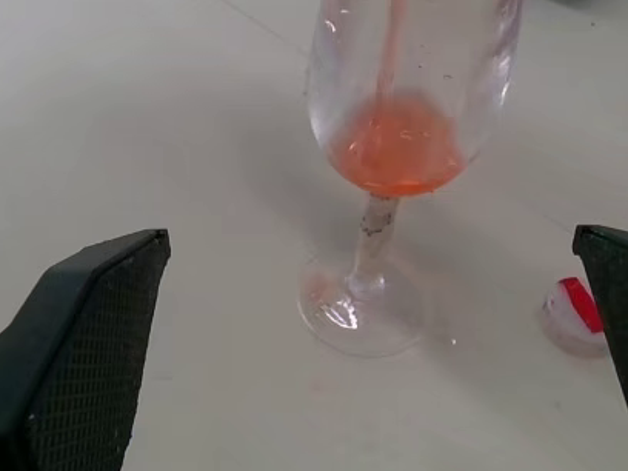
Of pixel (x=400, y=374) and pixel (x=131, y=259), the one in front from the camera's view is pixel (x=131, y=259).
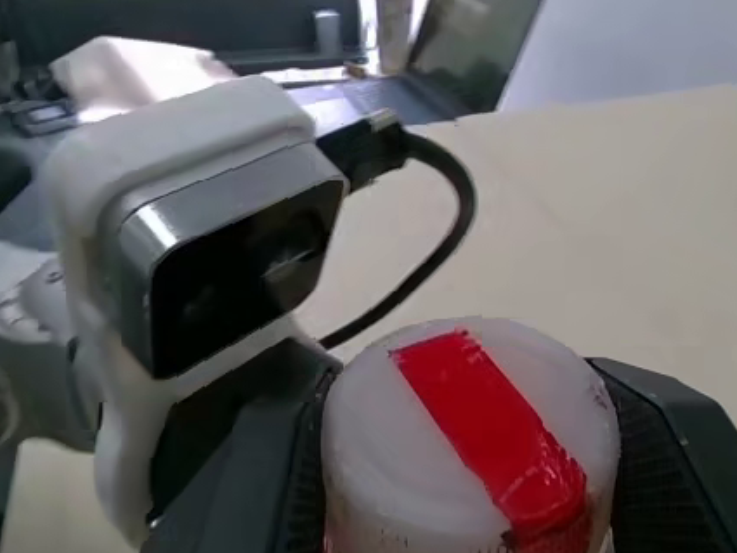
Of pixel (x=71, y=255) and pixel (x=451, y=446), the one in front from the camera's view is pixel (x=451, y=446).
